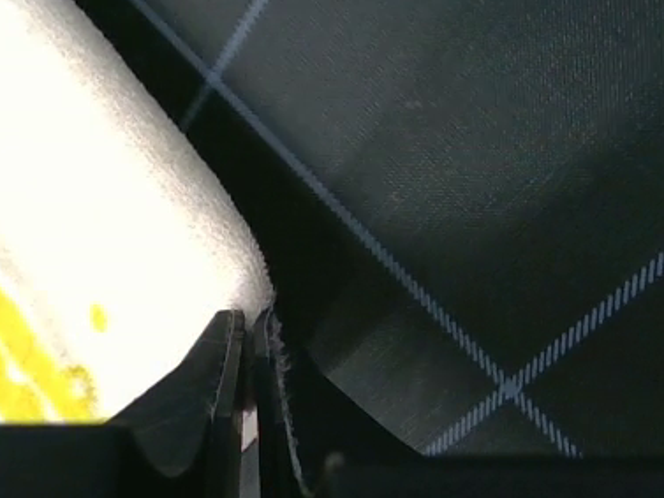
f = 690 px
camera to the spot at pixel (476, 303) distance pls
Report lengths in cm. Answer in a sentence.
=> The camera is separated from the spot at pixel (476, 303) by 15.8cm.
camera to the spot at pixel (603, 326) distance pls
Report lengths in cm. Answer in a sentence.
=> The camera is separated from the spot at pixel (603, 326) by 14.6cm.
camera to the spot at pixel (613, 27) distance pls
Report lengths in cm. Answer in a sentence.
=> The camera is separated from the spot at pixel (613, 27) by 13.6cm.
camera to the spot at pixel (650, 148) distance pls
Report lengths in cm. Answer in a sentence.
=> The camera is separated from the spot at pixel (650, 148) by 13.6cm.
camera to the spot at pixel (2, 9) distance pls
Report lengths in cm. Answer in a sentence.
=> The camera is separated from the spot at pixel (2, 9) by 19.8cm.
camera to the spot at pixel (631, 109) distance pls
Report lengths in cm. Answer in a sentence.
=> The camera is separated from the spot at pixel (631, 109) by 13.7cm.
